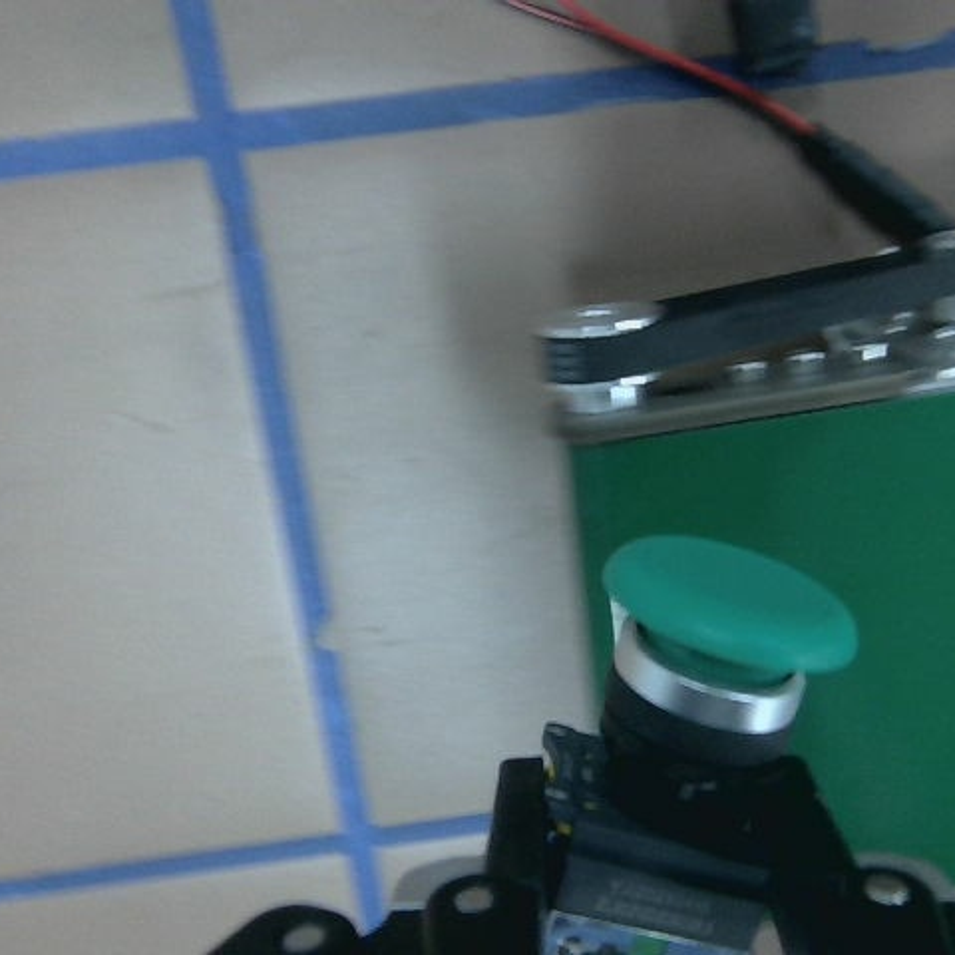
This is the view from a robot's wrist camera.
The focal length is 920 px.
distance from camera to the green button at pixel [729, 615]? Around 145 mm.
Next: overall length of the green button at pixel [729, 615]. Around 43 mm.
